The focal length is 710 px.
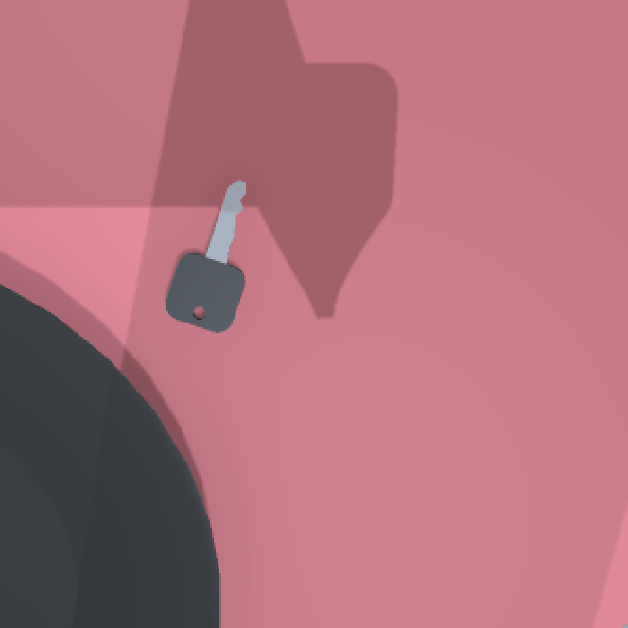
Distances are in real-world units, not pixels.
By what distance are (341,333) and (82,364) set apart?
0.263 feet

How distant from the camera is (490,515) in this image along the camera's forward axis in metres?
0.244

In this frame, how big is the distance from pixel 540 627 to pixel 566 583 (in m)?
0.019

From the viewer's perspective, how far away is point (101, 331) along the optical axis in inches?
8.75

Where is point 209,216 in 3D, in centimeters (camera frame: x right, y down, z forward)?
(-3.2, -2.9, 21.8)

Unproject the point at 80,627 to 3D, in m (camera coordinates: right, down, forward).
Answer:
(-0.080, 0.107, 0.236)

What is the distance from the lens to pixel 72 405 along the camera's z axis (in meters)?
0.213

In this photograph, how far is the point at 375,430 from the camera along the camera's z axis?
23.5cm

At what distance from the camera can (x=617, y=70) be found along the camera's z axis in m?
0.218

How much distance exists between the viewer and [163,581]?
0.227 m

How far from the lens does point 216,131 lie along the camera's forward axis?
0.213 metres

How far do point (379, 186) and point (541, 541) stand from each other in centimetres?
13.5

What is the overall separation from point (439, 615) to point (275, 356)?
11.2 cm

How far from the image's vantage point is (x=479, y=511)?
0.799ft
